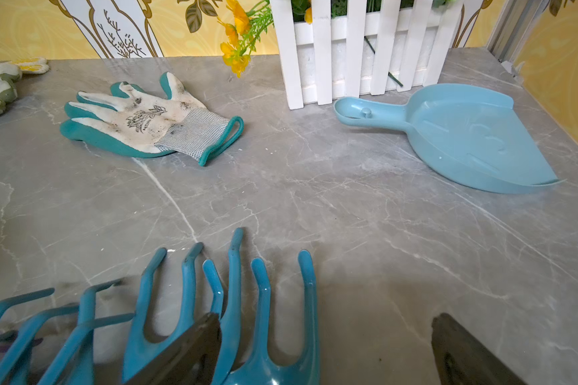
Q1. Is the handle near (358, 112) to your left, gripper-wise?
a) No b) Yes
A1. a

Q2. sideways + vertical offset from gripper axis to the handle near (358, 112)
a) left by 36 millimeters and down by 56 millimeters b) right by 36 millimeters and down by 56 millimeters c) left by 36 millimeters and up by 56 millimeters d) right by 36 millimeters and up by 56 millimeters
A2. d

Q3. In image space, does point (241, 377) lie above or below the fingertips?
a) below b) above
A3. a

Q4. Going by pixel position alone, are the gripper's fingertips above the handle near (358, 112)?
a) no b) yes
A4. a

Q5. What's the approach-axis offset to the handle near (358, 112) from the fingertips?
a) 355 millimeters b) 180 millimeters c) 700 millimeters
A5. b

